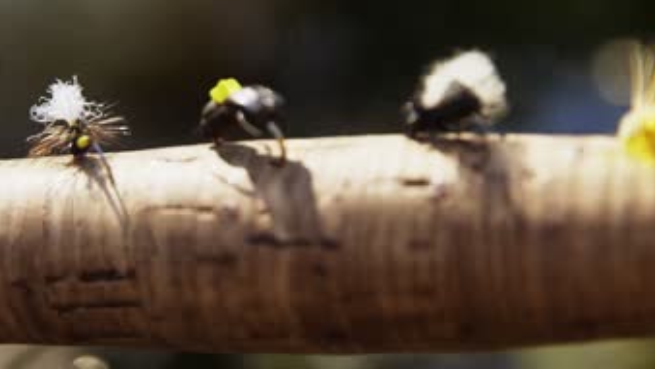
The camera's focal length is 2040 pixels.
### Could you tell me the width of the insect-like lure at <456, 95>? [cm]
0.9 centimetres

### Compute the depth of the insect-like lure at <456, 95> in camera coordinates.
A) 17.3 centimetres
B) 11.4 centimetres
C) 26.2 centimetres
C) 26.2 centimetres

